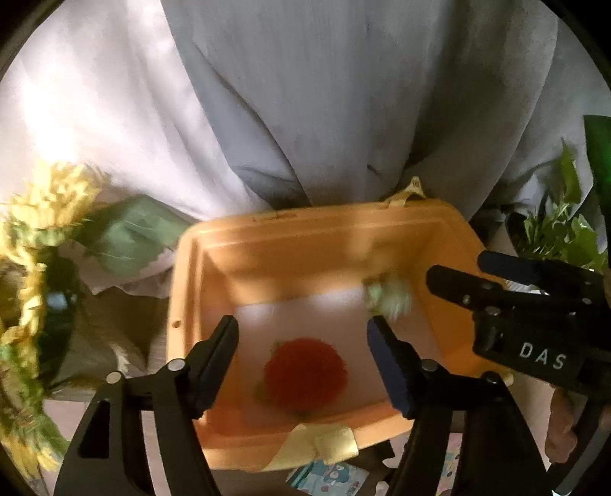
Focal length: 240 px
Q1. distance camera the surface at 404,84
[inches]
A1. 5.4 in

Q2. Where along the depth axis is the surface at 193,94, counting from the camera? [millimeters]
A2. 170 mm

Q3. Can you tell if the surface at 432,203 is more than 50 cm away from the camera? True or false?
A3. false

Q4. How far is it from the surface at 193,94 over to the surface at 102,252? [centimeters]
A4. 17.0 cm

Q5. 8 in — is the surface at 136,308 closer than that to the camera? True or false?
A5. false

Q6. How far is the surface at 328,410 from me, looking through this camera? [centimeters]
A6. 22.3 cm

